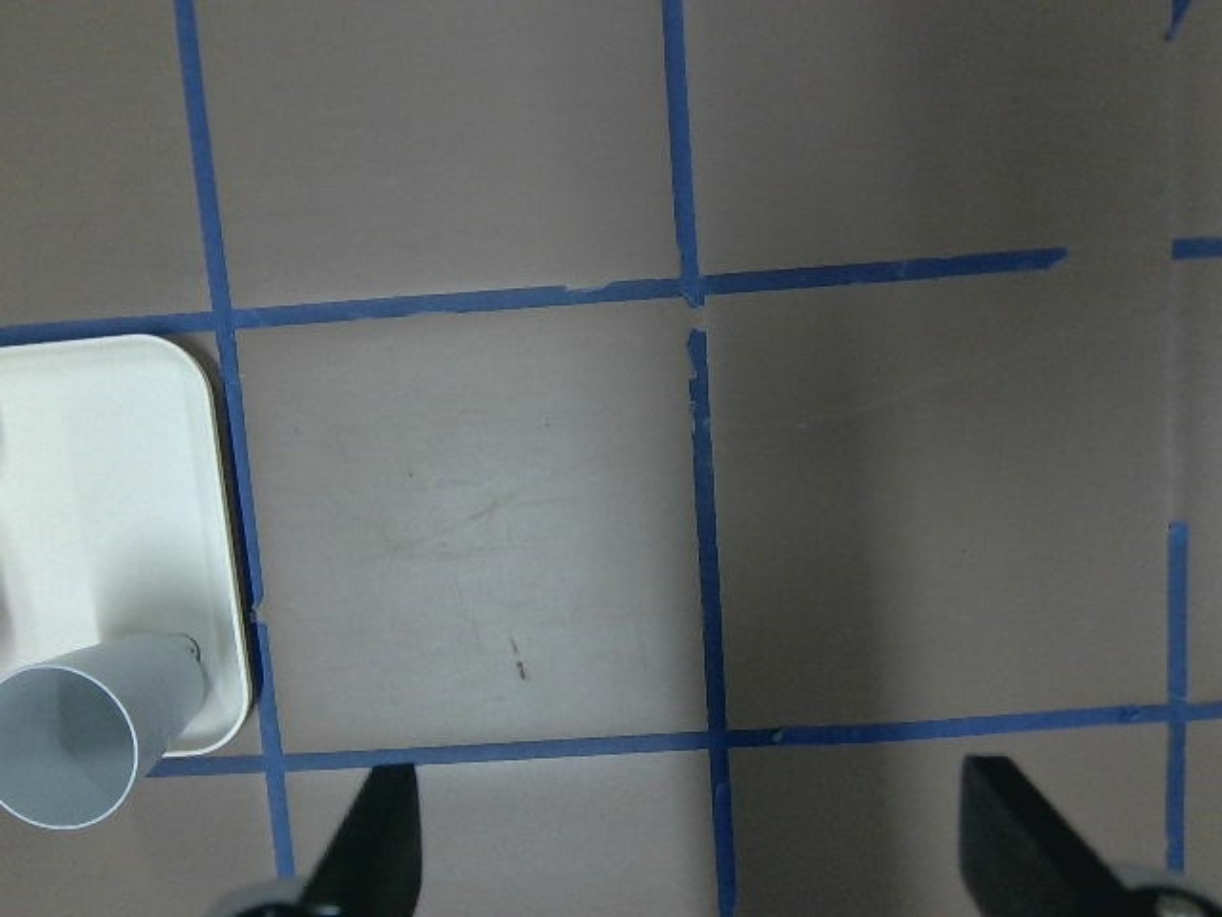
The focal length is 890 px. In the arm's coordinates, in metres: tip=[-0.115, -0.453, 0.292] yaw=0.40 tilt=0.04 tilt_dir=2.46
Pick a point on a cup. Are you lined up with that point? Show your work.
Cup: pixel (90, 715)
Spot straight below the gripper: (656, 529)
Gap right in the picture ≈ -0.288 m
Gap up in the picture ≈ -0.086 m
Picture right, in the arm's axes = (cos(yaw), sin(yaw)) = (cos(0.40), sin(0.40)) = (0.921, 0.389)
Picture up, in the arm's axes = (-sin(yaw), cos(yaw)) = (-0.389, 0.921)
Move = gap right * picture right + gap up * picture up = -0.288 * (0.921, 0.389) + (-0.086) * (-0.389, 0.921) = (-0.232, -0.191) m
Target = tip + move = (-0.115, -0.453) + (-0.232, -0.191) = (-0.347, -0.644) m
Length of the move = sqrt((-0.232)^2 + (-0.191)^2) = 0.301 m
Lined up (within 0.02 m)? 0.301 >= 0.02, so no
